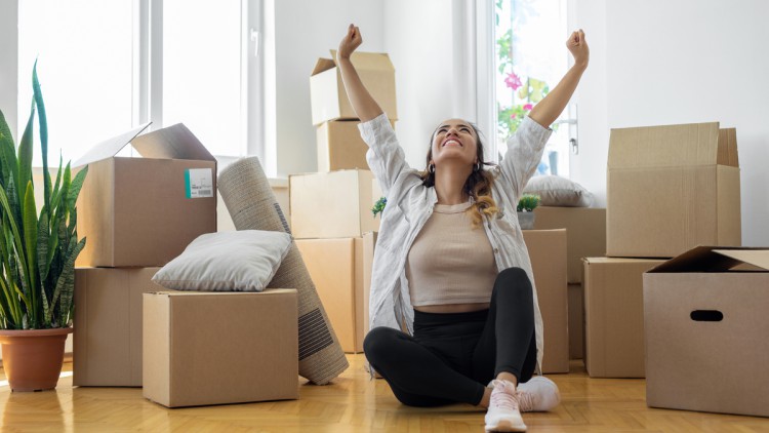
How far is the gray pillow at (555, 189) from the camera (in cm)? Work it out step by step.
Edges: (523, 193), (593, 196)
True span ≈ 27.8 cm
Span in pixels = √((593 − 523)² + (196 − 193)²) = 70 px
Focal length ≈ 810 px
Distance from the camera = focal length × true span / span in pixels = 810 × 27.8 / 70 = 321.7 cm
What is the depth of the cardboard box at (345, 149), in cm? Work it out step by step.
Edges: (316, 147), (367, 147)
True span ≈ 23.3 cm
Span in pixels = 367 − 316 = 51 px
Distance from the camera = focal length × true span / span in pixels = 810 × 23.3 / 51 = 370.1 cm
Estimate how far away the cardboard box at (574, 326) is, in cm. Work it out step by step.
Edges: (575, 284), (577, 359)
True span ≈ 28.9 cm
Span in pixels = √((577 − 575)² + (359 − 284)²) = 75 px
Distance from the camera = focal length × true span / span in pixels = 810 × 28.9 / 75 = 312.1 cm
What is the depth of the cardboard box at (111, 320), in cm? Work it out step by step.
Edges: (116, 267), (116, 386)
True span ≈ 39.0 cm
Span in pixels = 386 − 267 = 119 px
Distance from the camera = focal length × true span / span in pixels = 810 × 39.0 / 119 = 265.5 cm
